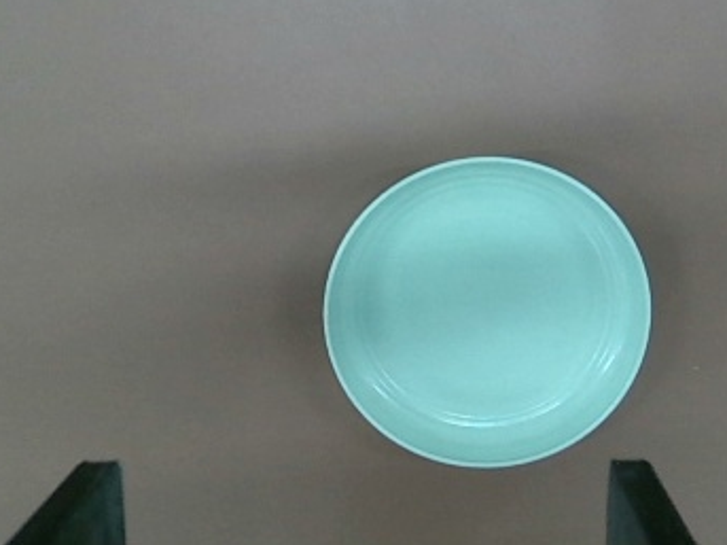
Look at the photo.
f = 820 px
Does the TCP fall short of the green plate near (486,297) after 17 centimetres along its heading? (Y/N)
Y

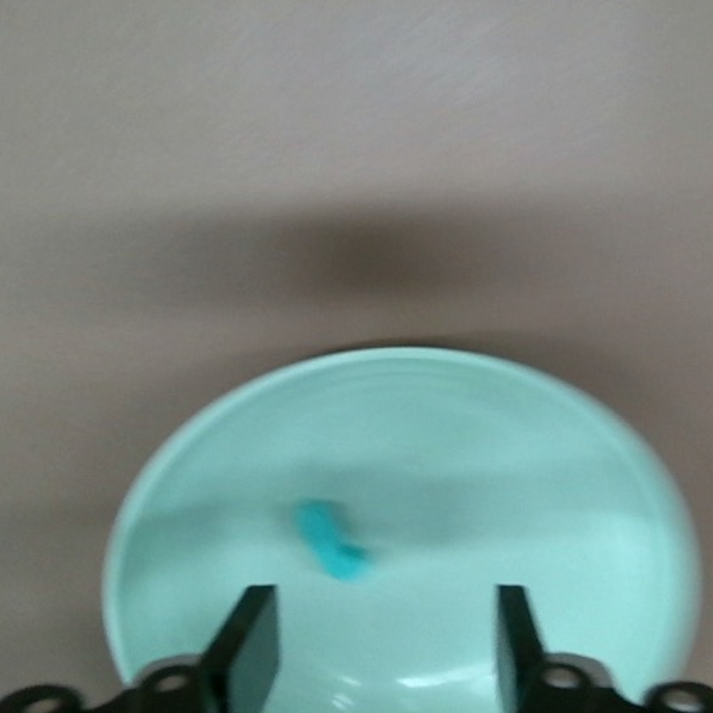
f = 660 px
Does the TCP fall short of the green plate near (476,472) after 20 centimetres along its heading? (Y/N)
N

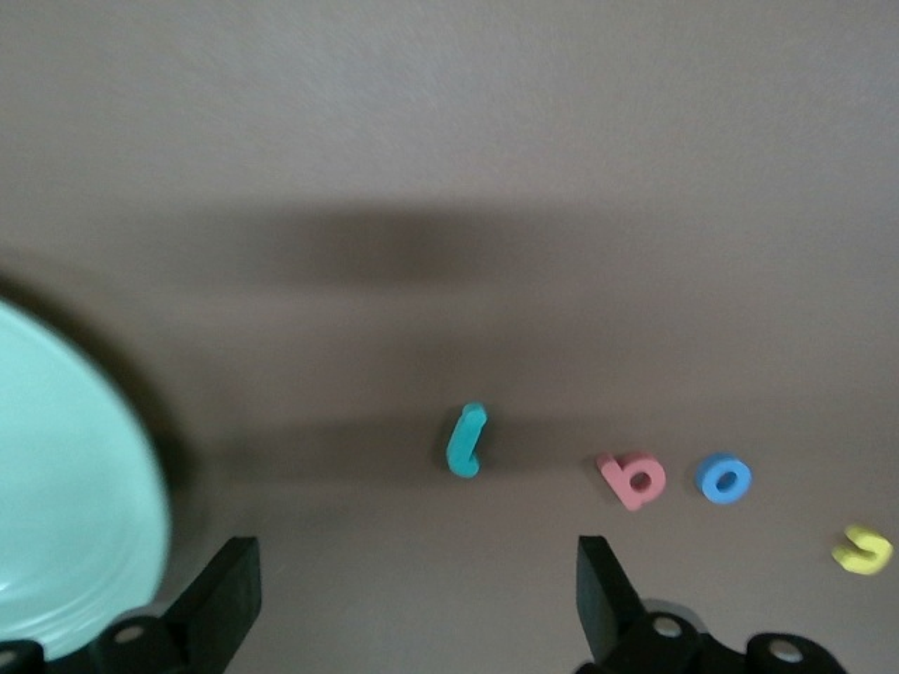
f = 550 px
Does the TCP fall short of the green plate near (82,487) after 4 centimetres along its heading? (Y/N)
Y

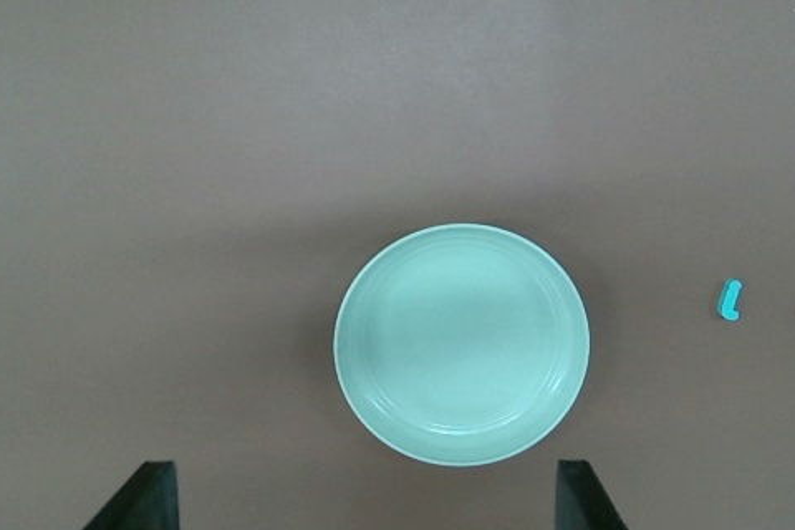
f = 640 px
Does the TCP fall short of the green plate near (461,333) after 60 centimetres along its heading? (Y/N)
N

